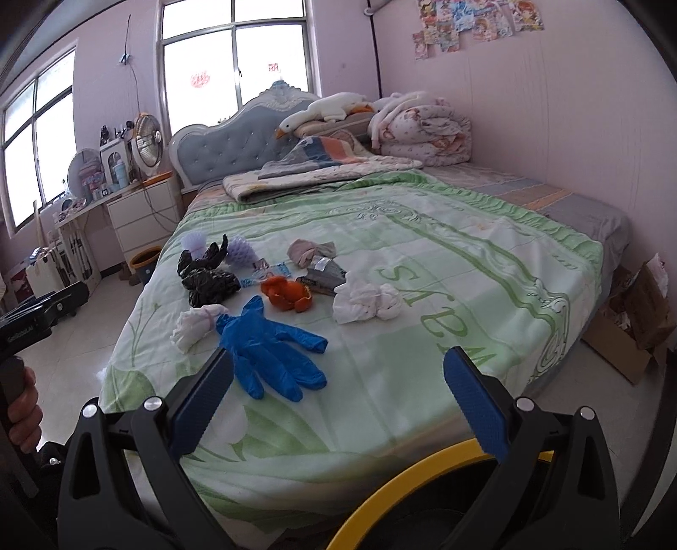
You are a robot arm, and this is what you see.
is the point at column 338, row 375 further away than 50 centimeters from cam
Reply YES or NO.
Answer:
NO
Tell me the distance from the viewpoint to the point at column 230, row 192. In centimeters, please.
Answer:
~103.3 centimeters
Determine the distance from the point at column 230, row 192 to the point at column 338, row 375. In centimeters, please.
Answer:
~103.1 centimeters
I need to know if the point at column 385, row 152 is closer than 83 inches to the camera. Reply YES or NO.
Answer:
YES
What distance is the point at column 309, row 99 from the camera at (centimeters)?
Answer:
~190.4 centimeters
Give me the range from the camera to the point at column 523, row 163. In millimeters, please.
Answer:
~1199 millimeters
